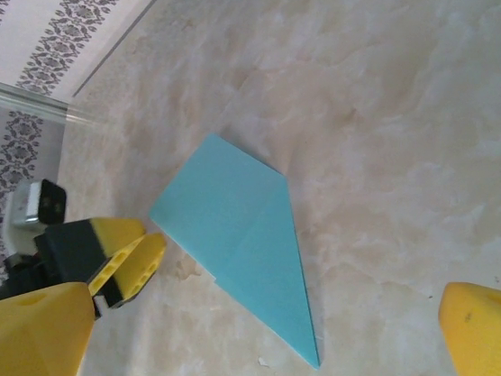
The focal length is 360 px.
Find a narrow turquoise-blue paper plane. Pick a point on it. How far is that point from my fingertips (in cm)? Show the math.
Where the fingertips would meet: pixel (267, 301), depth ~ 9.3 cm
Narrow turquoise-blue paper plane: pixel (223, 208), depth ~ 30.0 cm
Forward = object depth - fingertip depth = 30.0 - 9.3 = 20.7 cm
Right of the fingertips ~ -3.5 cm
Down from the fingertips ~ 0.0 cm
Total distance = sqrt(forward**2 + right**2 + down**2) = sqrt(20.7**2 + (-3.5)**2 + 0.0**2) = 21.0 cm
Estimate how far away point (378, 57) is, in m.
0.248
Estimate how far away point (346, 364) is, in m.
0.218
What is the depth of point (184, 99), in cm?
43.4
